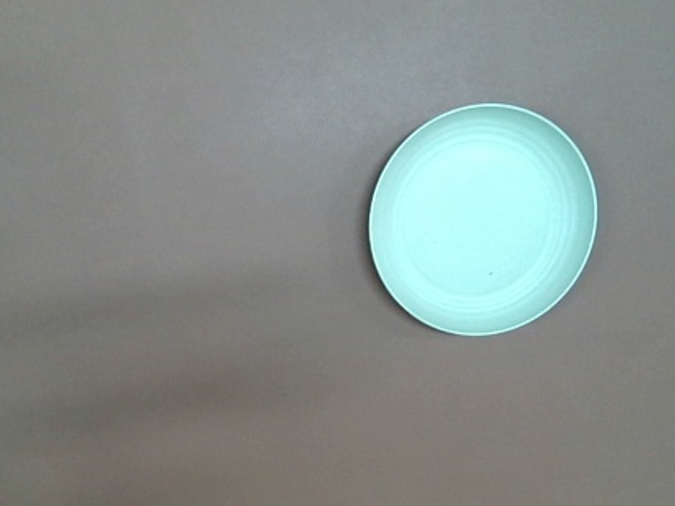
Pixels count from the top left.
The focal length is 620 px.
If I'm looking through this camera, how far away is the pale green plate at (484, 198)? approx. 61.1 cm
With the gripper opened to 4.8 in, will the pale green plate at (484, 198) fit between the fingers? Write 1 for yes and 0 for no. 0
